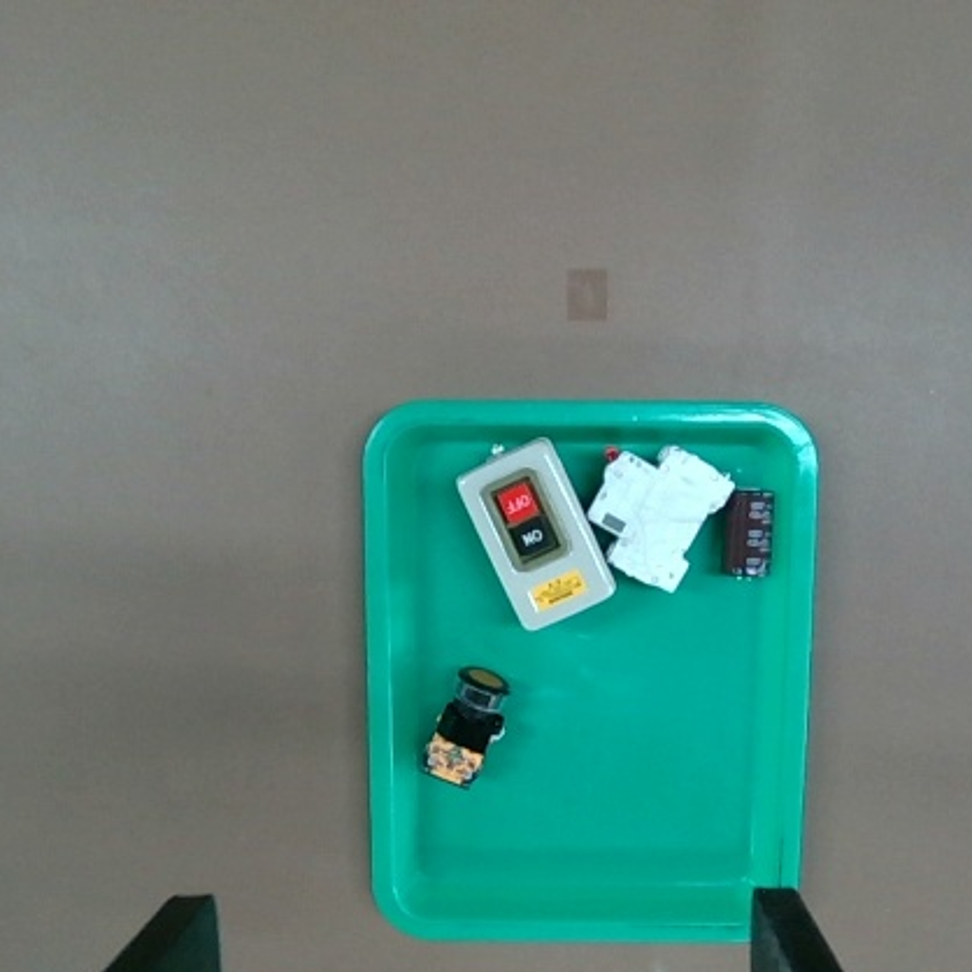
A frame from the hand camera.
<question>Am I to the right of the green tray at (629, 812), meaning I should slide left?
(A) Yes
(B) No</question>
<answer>B</answer>
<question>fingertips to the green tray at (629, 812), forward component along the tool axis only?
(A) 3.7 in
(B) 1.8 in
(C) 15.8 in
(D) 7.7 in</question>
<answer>C</answer>
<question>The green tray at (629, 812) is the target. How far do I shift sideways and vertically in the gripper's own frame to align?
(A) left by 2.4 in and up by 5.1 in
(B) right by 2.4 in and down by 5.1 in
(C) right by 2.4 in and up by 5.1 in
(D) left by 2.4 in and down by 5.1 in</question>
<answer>B</answer>
